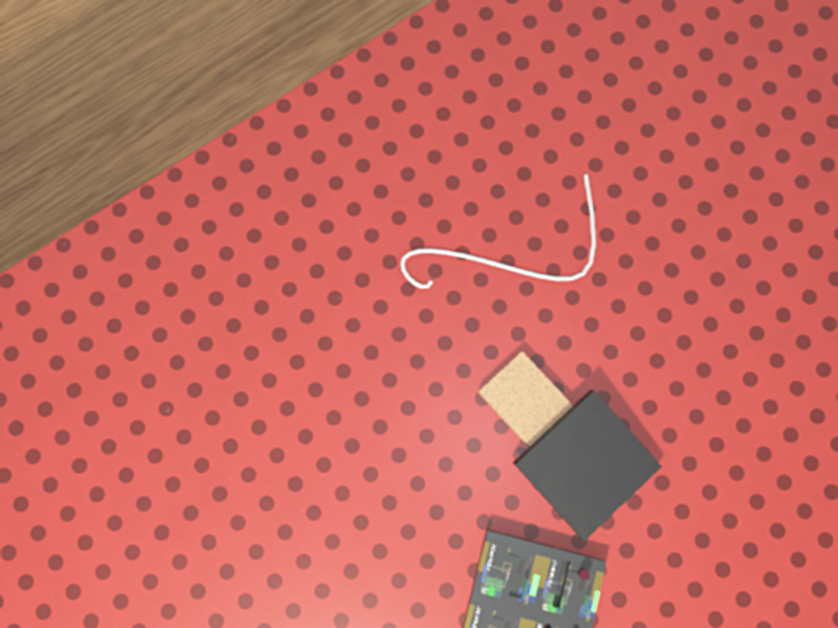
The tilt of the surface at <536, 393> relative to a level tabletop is 0°.
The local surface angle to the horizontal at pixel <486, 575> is 0°.
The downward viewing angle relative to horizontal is 82°.
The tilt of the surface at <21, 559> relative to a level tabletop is 0°.
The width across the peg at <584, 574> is 1 cm.
